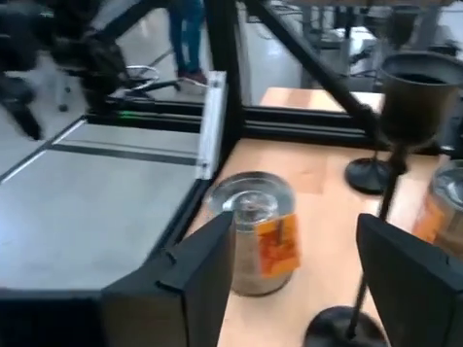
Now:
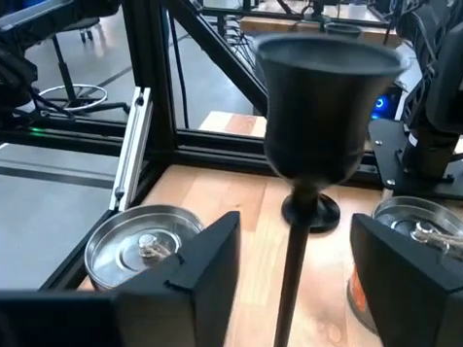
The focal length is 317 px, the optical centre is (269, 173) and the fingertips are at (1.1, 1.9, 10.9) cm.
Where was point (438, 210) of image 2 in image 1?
out of view
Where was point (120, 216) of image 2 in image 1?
[224, 180]
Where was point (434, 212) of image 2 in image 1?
out of view
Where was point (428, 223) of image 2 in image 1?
out of view
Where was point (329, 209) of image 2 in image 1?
[387, 173]
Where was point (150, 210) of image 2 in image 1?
[245, 176]
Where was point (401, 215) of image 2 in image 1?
[458, 176]
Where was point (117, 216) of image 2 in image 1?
[222, 180]
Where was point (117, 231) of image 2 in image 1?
[223, 192]
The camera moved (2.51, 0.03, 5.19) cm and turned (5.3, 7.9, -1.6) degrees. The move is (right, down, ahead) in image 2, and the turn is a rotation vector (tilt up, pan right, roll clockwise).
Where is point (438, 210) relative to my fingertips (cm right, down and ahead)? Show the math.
In image 1: out of view, so can't triangulate
Depth ≈ 24.6 cm
Right of the camera = (x - centre x) · depth / focal length = (438 - 269) · 24.6 / 317 = 13.1 cm
Down from the camera = (y - centre y) · depth / focal length = (210 - 173) · 24.6 / 317 = 2.9 cm
Offset = (right, down, depth) - fingertips = (13.1, 2.9, 24.6) - (1.1, 1.9, 10.9) = (12.0, 1.0, 13.7) cm
Between the fingers? no
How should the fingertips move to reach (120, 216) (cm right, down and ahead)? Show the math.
In image 1: (224, 180)
Lens distortion: small
Corrected for the turn = (224, 180) rotated by (-5.3, -7.9, 1.6) degrees = (177, 208)
Shift in x = 177 - 120 = 57 px
Pixels from centre = 177 - 269 = -92 px
Depth = (focal length · move right - pixels from centre · move ahead) / shift = (317 · 2.51 - (-92) · 5.19) / 57 = (795.67 - (-477.48)) / 57 = 1273.15 / 57 = 22.3 cm
Right of the camera = (x - centre x) · depth / focal length = (120 - 269) · 22.3 / 317 = -10.5 cm
Down from the camera = (y - centre y) · depth / focal length = (216 - 173) · 22.3 / 317 = 3.0 cm
Offset = (right, down, depth) - fingertips = (-10.5, 3.0, 22.3) - (1.1, 1.9, 10.9) = (-11.6, 1.1, 11.4) cm
Between the fingers? no
